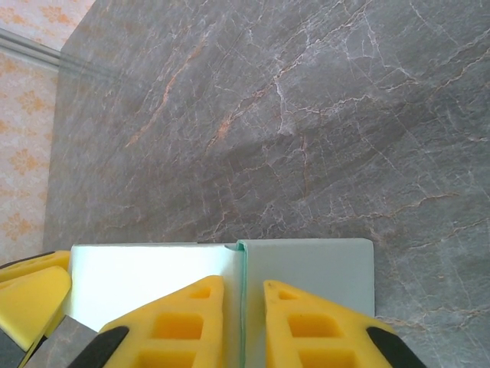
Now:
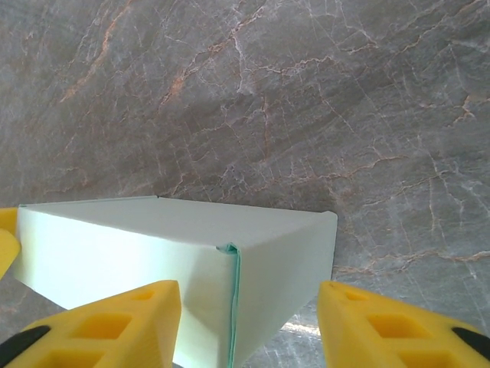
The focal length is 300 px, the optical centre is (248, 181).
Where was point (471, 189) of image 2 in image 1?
out of view
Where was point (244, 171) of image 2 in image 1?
[283, 210]
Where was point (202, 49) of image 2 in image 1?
[247, 95]
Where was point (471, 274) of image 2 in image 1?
out of view
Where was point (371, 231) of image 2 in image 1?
[420, 278]
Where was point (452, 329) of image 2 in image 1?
on the gripper
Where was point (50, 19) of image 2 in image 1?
[125, 79]
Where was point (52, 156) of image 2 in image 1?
[114, 195]
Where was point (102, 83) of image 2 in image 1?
[160, 130]
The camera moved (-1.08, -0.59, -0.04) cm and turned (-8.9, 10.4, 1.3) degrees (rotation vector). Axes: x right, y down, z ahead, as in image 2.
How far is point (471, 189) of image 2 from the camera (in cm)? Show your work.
Same point in image 1: out of view, so can't triangulate
Estimated depth ~ 13.9 cm
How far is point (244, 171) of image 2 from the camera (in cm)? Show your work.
Same point in image 1: (283, 210)
Lens distortion: small
Corrected for the turn = (283, 210) rotated by (8.9, -10.4, -1.3) degrees = (228, 163)
Disparity in x = 228 - 244 = -16 px
Pixels from centre = 228 - 248 = -20 px
Depth = (focal length * move right - pixels from centre * move ahead) / disparity = (300 * (-1.08) - (-20) * (-0.04)) / (-16) = (-324 - 0.8) / (-16) = -324.8 / (-16) = 20.3 cm
